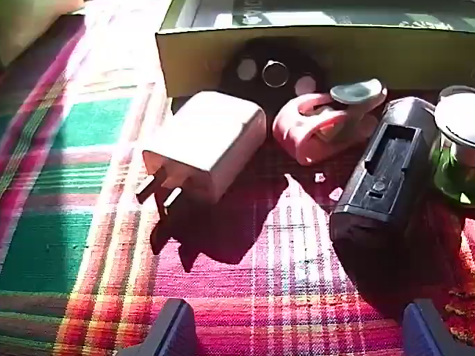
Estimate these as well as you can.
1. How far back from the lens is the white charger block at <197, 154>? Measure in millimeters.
144 millimeters.
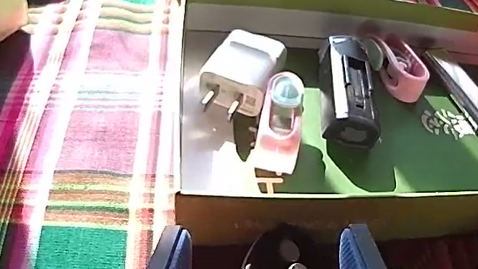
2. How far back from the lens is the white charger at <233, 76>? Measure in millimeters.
207 millimeters.
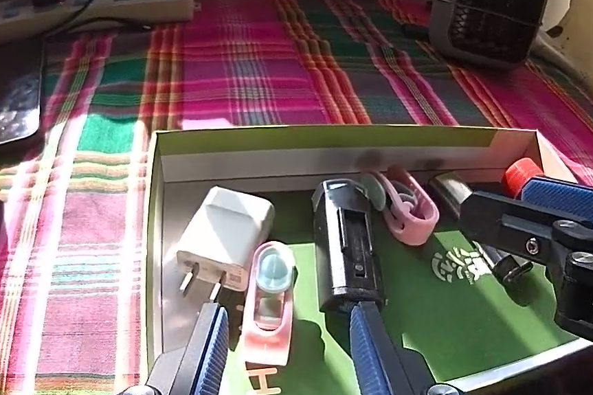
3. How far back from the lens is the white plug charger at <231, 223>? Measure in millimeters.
184 millimeters.
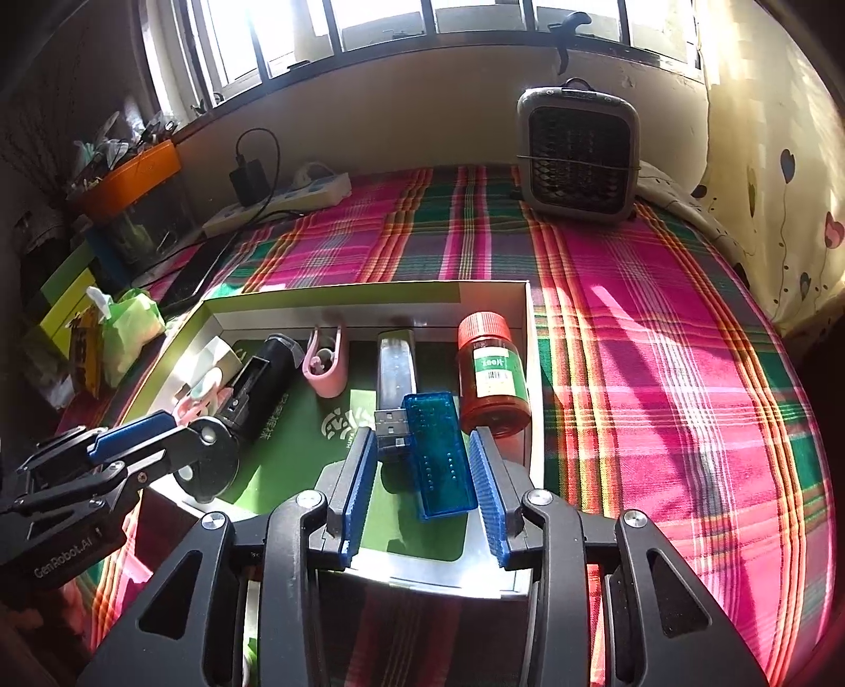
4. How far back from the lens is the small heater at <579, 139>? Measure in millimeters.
214 millimeters.
